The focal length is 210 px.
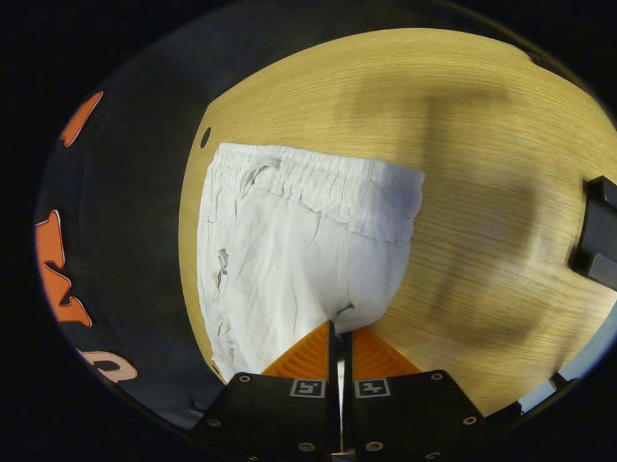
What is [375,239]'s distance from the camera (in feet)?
0.38

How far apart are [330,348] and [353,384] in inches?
1.60

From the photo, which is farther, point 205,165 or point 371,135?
point 205,165

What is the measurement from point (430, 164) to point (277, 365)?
15.0 centimetres

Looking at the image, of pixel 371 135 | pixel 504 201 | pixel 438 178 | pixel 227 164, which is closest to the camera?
pixel 504 201

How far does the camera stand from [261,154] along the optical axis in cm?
20.5

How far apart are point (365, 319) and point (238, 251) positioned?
6.29 inches

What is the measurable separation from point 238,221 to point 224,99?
38.9cm

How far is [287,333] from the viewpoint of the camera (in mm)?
169

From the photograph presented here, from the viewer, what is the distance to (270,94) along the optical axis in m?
0.22

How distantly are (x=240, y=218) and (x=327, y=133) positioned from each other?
0.444 ft

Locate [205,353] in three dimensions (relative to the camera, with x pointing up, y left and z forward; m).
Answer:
(-0.536, 0.430, 0.596)

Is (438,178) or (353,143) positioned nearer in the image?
(438,178)

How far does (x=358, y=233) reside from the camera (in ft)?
0.40

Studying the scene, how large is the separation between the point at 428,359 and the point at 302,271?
12.0 cm

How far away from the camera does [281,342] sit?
6.89 inches

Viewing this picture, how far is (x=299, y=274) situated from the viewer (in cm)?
15.8

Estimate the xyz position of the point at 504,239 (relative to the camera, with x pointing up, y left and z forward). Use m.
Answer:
(-0.004, -0.099, 0.069)

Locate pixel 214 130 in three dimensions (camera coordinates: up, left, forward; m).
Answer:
(0.239, 0.206, 0.354)

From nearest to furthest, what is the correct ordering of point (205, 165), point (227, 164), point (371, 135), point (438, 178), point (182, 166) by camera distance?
point (438, 178)
point (371, 135)
point (227, 164)
point (205, 165)
point (182, 166)

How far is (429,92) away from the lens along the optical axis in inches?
3.55

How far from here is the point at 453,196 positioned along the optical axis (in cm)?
9.0

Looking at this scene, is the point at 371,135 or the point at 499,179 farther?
the point at 371,135
